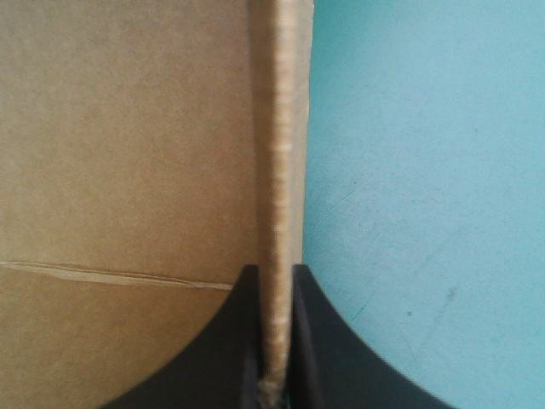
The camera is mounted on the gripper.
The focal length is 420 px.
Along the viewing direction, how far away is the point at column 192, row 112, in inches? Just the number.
6.7

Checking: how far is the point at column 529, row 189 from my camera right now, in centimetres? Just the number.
36.5

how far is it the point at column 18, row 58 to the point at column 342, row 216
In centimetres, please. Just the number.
27.1

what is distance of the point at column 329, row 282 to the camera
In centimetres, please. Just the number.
35.7

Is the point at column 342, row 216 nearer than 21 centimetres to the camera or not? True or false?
False

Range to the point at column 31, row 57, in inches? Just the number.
6.7

